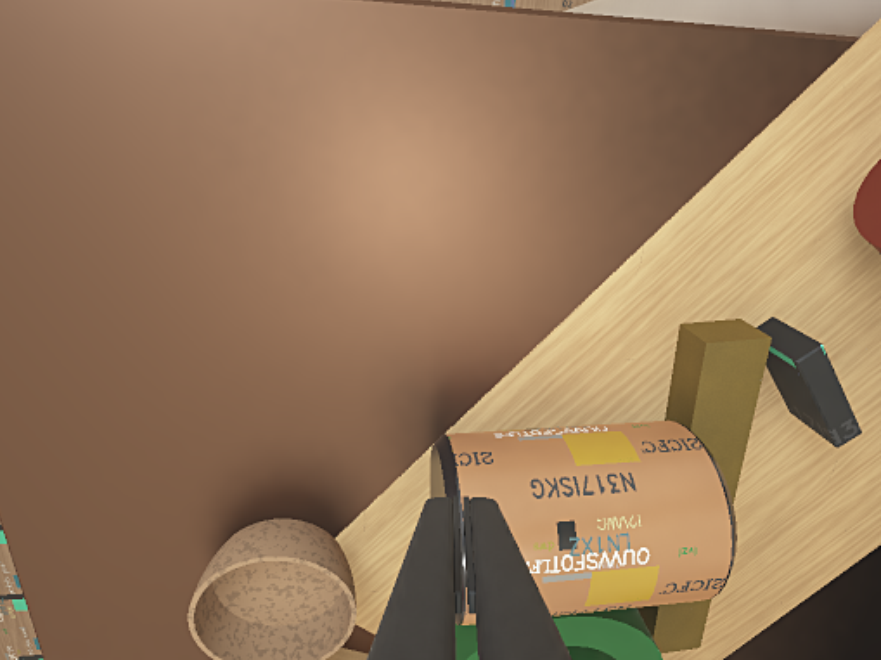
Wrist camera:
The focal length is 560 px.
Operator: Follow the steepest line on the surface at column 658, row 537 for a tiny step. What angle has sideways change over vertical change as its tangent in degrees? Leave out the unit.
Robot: 63
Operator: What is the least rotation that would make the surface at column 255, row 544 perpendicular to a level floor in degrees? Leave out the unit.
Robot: 6
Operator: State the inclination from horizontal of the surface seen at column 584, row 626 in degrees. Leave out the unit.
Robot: 1
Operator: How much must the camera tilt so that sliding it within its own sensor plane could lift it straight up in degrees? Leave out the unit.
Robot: 65
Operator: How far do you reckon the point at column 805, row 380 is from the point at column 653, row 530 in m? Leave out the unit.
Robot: 0.096
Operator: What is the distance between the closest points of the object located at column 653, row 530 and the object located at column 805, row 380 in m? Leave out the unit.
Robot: 0.050
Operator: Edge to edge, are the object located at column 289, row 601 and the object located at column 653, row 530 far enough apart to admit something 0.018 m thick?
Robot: yep
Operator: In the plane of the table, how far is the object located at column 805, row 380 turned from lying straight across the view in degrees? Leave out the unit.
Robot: 54
